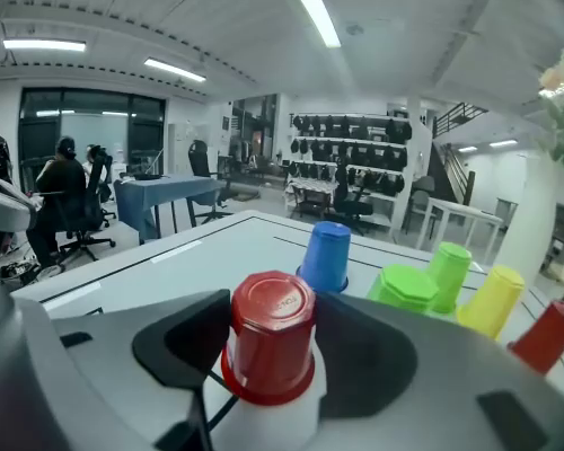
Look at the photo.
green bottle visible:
no
upturned red cup in frame:
yes
blue cup (x, y):
(329,256)
depth reading for the point at (241,71):
9.1 ft
